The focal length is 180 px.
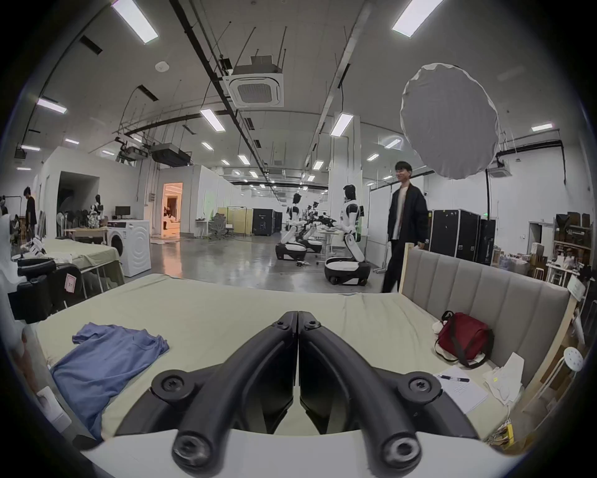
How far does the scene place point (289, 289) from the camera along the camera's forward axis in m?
2.354

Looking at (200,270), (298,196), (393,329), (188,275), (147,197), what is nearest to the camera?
(393,329)

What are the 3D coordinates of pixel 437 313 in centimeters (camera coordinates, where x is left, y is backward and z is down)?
(-76.9, -72.3, 41.1)

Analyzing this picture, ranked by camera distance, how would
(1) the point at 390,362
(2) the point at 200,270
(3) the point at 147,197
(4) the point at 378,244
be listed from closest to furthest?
1. (1) the point at 390,362
2. (2) the point at 200,270
3. (4) the point at 378,244
4. (3) the point at 147,197

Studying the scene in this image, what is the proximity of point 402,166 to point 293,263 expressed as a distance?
9.580ft

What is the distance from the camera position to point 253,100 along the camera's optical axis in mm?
2674

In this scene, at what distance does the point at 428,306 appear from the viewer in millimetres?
807

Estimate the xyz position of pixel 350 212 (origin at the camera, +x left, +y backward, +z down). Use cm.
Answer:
(-75.3, -248.2, -39.3)

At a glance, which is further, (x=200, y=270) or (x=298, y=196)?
(x=298, y=196)

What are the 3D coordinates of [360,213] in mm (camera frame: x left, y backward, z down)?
(-943, -2551, -390)

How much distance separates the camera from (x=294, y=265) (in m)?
3.674

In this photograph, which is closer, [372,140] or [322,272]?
[322,272]

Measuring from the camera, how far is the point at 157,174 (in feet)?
19.226

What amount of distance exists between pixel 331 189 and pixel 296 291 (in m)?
4.571

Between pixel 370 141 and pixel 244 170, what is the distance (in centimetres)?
592.2

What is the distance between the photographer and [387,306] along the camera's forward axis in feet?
3.092

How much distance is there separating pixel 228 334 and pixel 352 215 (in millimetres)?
2266

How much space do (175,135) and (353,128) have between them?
755.8cm

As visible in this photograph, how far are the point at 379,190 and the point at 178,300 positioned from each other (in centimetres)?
404.3

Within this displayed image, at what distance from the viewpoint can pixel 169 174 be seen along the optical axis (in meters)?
6.030

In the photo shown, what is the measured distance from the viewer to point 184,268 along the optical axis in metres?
2.794

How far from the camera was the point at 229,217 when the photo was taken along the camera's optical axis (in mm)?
7607

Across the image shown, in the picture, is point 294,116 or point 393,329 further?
point 294,116
